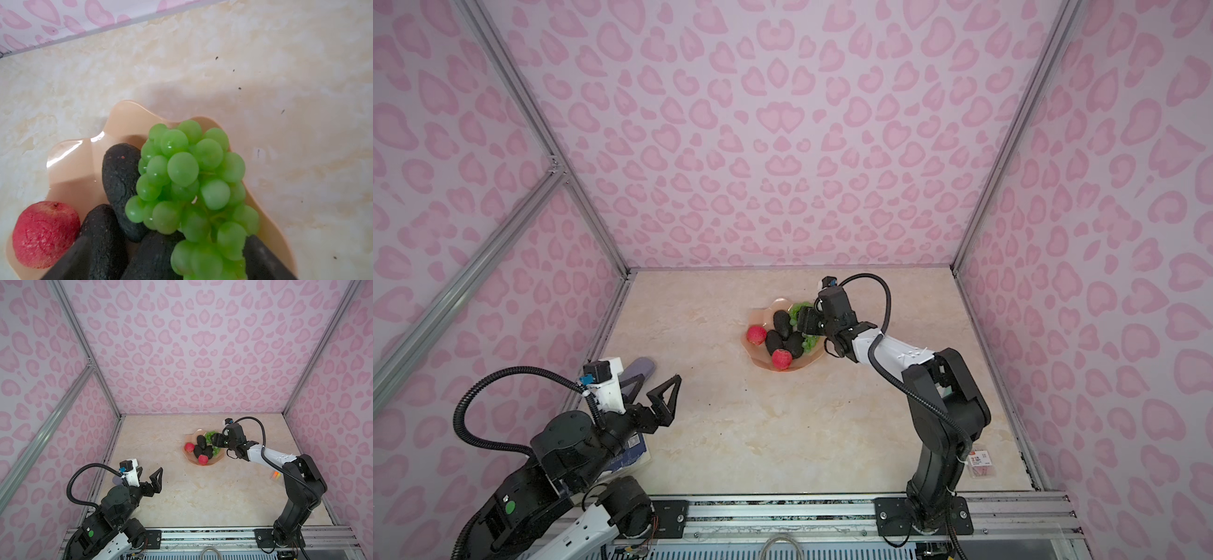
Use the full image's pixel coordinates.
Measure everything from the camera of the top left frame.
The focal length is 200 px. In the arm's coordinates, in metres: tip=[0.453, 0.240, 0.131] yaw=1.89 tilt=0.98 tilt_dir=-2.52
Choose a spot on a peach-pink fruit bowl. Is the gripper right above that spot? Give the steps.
Peach-pink fruit bowl: pixel (78, 166)
Spot straight below the gripper: (188, 243)
Offset right in the picture ≈ -0.135 m
Offset up in the picture ≈ 0.071 m
Picture right, in the arm's axes = (cos(yaw), sin(yaw)) = (cos(1.89), sin(1.89)) = (-0.314, 0.949)
Picture up, in the arm's axes = (-sin(yaw), cos(yaw)) = (-0.949, -0.314)
Move = offset right · picture right + offset up · picture up = -0.135 · (-0.314, 0.949) + 0.071 · (-0.949, -0.314) = (-0.025, -0.150) m
Goal = tip + move = (0.453, 0.240) + (-0.025, -0.150) = (0.428, 0.090) m
Length of the move = √((-0.025)² + (-0.150)²) = 0.152 m
Lined up (within 0.02 m)? 0.152 ≥ 0.02, so no
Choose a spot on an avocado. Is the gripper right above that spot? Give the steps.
Avocado: pixel (146, 270)
Spot straight below the gripper: (188, 243)
Offset right in the picture ≈ -0.045 m
Offset up in the picture ≈ -0.019 m
Picture right, in the arm's axes = (cos(yaw), sin(yaw)) = (cos(1.89), sin(1.89)) = (-0.314, 0.949)
Picture up, in the arm's axes = (-sin(yaw), cos(yaw)) = (-0.949, -0.314)
Move = offset right · picture right + offset up · picture up = -0.045 · (-0.314, 0.949) + (-0.019) · (-0.949, -0.314) = (0.032, -0.037) m
Goal = tip + move = (0.453, 0.240) + (0.032, -0.037) = (0.485, 0.203) m
Length of the move = √(0.032² + (-0.037)²) = 0.049 m
Lined up (within 0.02 m)? 0.049 ≥ 0.02, so no
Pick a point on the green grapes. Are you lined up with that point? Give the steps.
Green grapes: pixel (190, 182)
Spot straight below the gripper: (188, 243)
Offset right in the picture ≈ 0.010 m
Offset up in the picture ≈ 0.031 m
Picture right, in the arm's axes = (cos(yaw), sin(yaw)) = (cos(1.89), sin(1.89)) = (-0.314, 0.949)
Picture up, in the arm's axes = (-sin(yaw), cos(yaw)) = (-0.949, -0.314)
Move = offset right · picture right + offset up · picture up = 0.010 · (-0.314, 0.949) + 0.031 · (-0.949, -0.314) = (-0.033, 0.000) m
Goal = tip + move = (0.453, 0.240) + (-0.033, 0.000) = (0.420, 0.240) m
Length of the move = √((-0.033)² + 0.000²) = 0.033 m
Lined up (within 0.02 m)? 0.033 ≥ 0.02, so no
